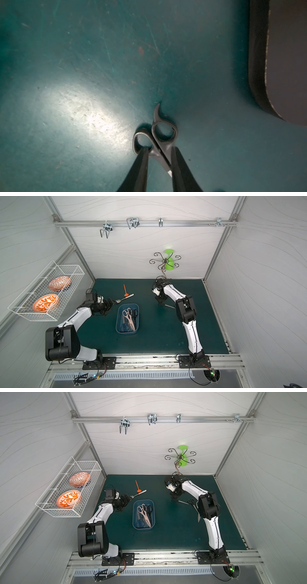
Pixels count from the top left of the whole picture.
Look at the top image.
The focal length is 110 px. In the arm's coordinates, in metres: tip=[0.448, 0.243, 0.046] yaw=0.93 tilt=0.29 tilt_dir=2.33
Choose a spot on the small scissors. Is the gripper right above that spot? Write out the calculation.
Small scissors: at (163, 147)
Spot straight below the gripper: (153, 138)
Offset right in the picture ≈ 0.011 m
Offset up in the picture ≈ -0.010 m
Picture right, in the arm's axes = (cos(yaw), sin(yaw)) = (cos(0.93), sin(0.93)) = (0.598, 0.802)
Picture up, in the arm's axes = (-sin(yaw), cos(yaw)) = (-0.802, 0.598)
Move = offset right × picture right + offset up × picture up = 0.011 × (0.598, 0.802) + (-0.010) × (-0.802, 0.598) = (0.015, 0.003) m
Goal = tip + move = (0.448, 0.243) + (0.015, 0.003) = (0.463, 0.246) m
Length of the move = √(0.015² + 0.003²) = 0.015 m
Lined up (within 0.02 m)? 0.015 < 0.02, so yes
